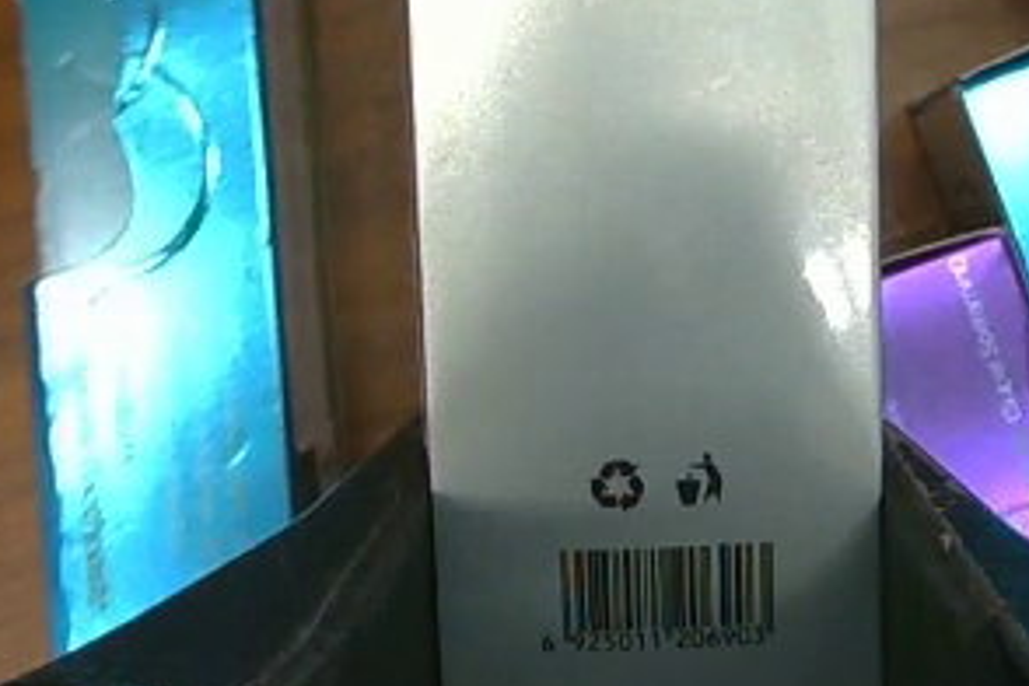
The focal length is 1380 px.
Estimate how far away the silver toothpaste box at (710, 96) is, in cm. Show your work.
Real span ≈ 3.8 cm
Edge pixels: (414, 102), (873, 94)
Span in pixels = sqrt((873 - 414)^2 + (102 - 94)^2) = 459 px
Depth = focal length * real span / span in pixels = 1380 * 3.8 / 459 = 11.4 cm
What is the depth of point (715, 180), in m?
0.11
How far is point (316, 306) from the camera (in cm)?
23.9
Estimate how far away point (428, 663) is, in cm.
11.8
